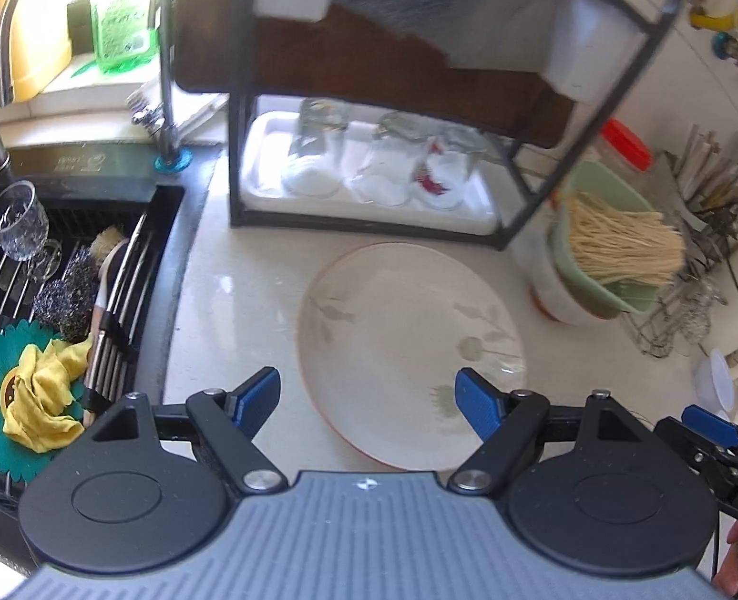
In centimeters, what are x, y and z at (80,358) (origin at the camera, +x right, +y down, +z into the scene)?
(-27.0, 5.7, 25.0)

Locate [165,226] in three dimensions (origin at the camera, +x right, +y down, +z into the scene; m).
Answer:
(-0.190, -0.067, 0.289)

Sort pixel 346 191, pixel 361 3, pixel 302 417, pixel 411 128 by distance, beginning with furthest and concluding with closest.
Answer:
pixel 346 191 > pixel 411 128 > pixel 302 417 > pixel 361 3

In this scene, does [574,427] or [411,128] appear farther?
[411,128]

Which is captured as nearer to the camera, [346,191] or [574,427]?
[574,427]

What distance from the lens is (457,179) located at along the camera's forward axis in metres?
0.360

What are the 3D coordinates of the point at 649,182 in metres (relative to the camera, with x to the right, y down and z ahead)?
(0.393, -0.160, 0.365)

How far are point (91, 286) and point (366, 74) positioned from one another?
0.321 metres

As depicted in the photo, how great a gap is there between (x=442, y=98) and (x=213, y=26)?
0.216m

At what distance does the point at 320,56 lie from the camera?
0.811ft

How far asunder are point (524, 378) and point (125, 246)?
376mm

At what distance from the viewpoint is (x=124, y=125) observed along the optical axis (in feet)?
1.055

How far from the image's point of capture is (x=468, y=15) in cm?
17.4

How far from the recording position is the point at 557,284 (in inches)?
11.65

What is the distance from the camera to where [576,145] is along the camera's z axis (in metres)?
0.256

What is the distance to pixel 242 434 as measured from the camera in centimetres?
7.5

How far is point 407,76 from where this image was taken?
0.271m

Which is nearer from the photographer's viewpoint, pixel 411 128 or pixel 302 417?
pixel 302 417

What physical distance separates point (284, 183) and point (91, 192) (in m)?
0.217

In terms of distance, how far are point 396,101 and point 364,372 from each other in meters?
0.243

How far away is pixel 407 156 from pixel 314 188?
100 mm

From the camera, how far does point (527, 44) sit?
197mm

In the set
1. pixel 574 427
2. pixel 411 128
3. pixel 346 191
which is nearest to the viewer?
pixel 574 427
